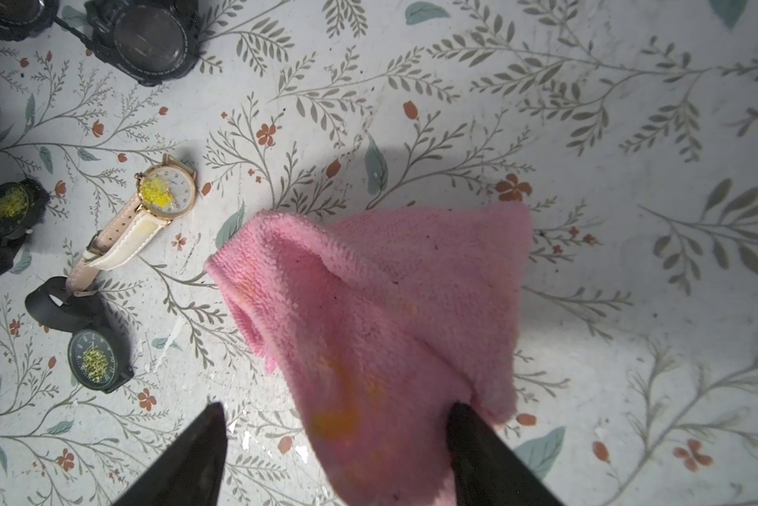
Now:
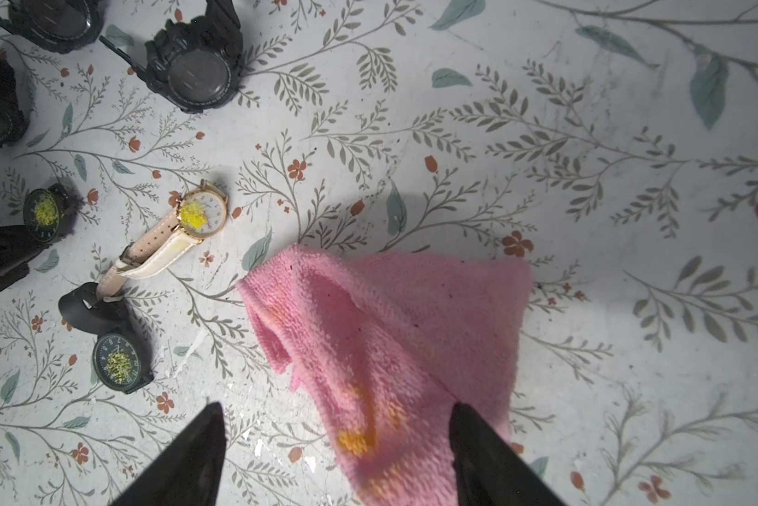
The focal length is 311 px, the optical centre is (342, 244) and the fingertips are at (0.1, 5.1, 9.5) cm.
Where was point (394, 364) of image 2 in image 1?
[374, 331]
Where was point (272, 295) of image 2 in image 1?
[240, 271]
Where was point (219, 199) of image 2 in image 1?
[185, 175]
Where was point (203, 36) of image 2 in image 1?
out of view
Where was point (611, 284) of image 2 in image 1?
[625, 223]
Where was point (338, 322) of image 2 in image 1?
[308, 290]
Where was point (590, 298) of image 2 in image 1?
[601, 241]
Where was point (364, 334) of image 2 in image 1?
[340, 302]
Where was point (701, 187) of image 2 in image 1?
[725, 98]
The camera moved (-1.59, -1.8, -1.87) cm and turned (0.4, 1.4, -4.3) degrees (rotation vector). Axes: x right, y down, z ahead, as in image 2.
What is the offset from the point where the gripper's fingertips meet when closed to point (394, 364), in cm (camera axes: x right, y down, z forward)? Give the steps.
Match in image 1: (374, 331)
Lens distortion: small
Without the rotation = (374, 331) rotated by (-0.4, -1.4, 4.3) degrees = (360, 335)
Shift in x = 360 − 394 = -34 px
Pixels from centre = 360 − 342 = 18 px
Depth = (focal length × move right − pixels from centre × move ahead) ÷ shift = (311 × (-1.59) − 18 × (-1.87)) ÷ (-34) = (-494.49 − (-33.66)) ÷ (-34) = -460.83 ÷ (-34) = 13.6 cm
Right of the camera ≈ 2.3 cm
Down from the camera ≈ 4.9 cm
Offset = (right, down, depth) − fingertips = (2.3, 4.9, 13.6) − (0.1, 5.1, 9.5) = (2.2, -0.2, 4.1) cm
Between the fingers? no
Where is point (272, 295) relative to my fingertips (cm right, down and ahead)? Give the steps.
Match in image 1: (240, 271)
Lens distortion: small
Without the rotation = (240, 271) rotated by (-0.4, -1.4, 4.3) degrees = (230, 265)
Shift in x = 230 − 272 = -42 px
Pixels from centre = 230 − 342 = -112 px
Depth = (focal length × move right − pixels from centre × move ahead) ÷ shift = (311 × (-1.59) − (-112) × (-1.87)) ÷ (-42) = (-494.49 − 209.44) ÷ (-42) = -703.93 ÷ (-42) = 16.8 cm
Right of the camera = (x − centre x) × depth ÷ focal length = (272 − 342) × 16.8 ÷ 311 = -3.8 cm
Down from the camera = (y − centre y) × depth ÷ focal length = (295 − 244) × 16.8 ÷ 311 = 2.8 cm
Offset = (right, down, depth) − fingertips = (-3.8, 2.8, 16.8) − (0.1, 5.1, 9.5) = (-3.9, -2.3, 7.3) cm
Between the fingers? no
